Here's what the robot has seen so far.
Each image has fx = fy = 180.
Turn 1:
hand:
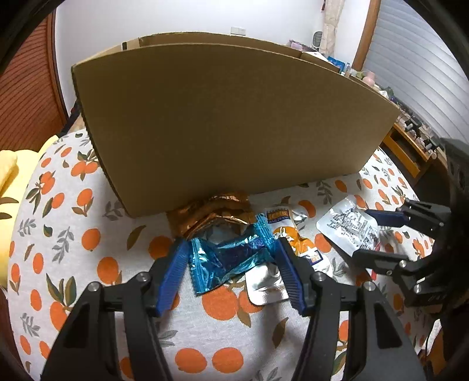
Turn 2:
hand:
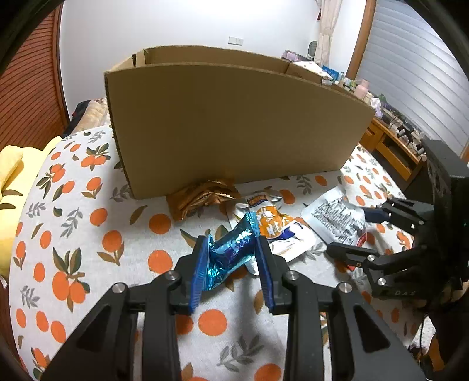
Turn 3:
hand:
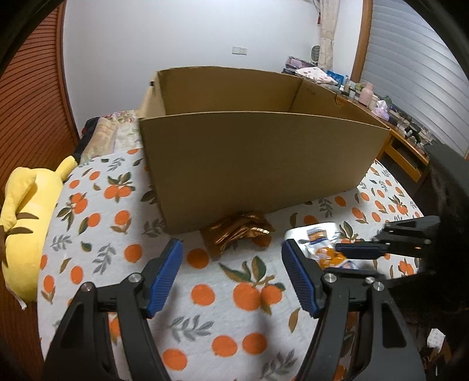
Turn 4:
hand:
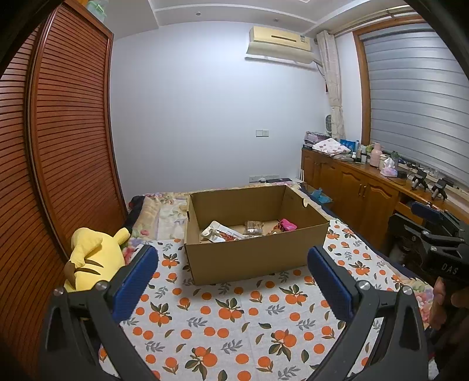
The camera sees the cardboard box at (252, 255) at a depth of 0.337 m.
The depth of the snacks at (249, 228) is 0.492 m.
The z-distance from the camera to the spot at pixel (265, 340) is 0.229 m.
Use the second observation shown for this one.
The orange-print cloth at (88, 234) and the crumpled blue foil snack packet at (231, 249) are 0.133 m apart.
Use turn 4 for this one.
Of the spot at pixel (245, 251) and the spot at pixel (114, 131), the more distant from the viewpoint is the spot at pixel (114, 131).
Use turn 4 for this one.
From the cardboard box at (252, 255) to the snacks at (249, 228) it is 0.157 m.
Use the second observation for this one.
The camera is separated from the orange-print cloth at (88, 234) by 0.123 m.
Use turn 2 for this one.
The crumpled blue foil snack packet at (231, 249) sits 0.112 m from the camera.
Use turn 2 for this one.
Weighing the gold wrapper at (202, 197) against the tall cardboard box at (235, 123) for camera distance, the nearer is the tall cardboard box.
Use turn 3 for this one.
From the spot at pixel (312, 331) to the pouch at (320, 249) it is 0.082 m.
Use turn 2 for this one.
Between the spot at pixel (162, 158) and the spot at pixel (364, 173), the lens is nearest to the spot at pixel (162, 158).
